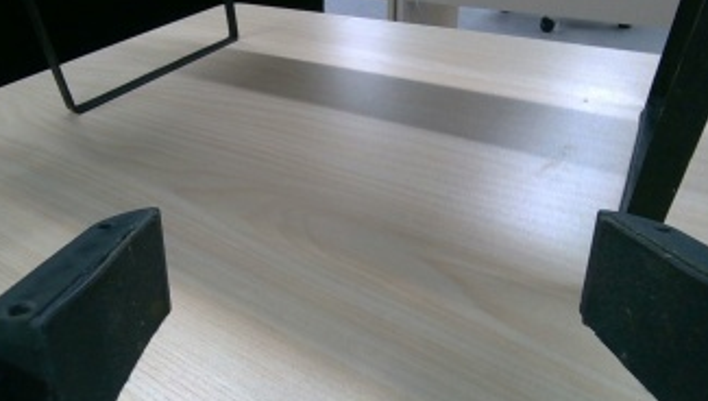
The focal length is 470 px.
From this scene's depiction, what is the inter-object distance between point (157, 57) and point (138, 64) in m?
0.020

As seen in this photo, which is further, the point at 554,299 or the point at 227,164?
the point at 227,164

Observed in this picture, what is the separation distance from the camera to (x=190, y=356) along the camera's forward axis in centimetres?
17.3

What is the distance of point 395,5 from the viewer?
1487 millimetres

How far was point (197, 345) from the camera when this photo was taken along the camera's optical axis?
176 mm

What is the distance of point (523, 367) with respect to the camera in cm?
16.6

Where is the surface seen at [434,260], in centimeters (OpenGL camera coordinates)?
(3.5, -2.6, -20.8)

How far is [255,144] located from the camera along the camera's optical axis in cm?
29.0

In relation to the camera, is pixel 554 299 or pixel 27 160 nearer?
pixel 554 299

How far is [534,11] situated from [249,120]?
47.88 inches

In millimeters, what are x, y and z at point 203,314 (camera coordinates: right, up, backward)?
(-61, -46, -188)

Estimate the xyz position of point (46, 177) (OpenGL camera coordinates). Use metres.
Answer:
(-0.185, 0.014, -0.273)

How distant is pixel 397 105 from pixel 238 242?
161mm

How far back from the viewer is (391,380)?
0.535 feet

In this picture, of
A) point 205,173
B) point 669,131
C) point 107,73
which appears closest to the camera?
point 669,131

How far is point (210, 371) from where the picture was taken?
0.551ft

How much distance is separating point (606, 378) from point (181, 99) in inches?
12.45

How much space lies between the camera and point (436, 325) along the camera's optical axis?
181 millimetres

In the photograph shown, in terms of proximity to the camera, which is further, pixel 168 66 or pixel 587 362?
pixel 168 66

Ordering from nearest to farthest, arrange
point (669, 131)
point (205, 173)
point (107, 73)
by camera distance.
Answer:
1. point (669, 131)
2. point (205, 173)
3. point (107, 73)

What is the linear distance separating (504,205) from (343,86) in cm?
17.2

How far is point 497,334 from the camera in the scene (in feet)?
0.581

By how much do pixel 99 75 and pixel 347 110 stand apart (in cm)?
23.7
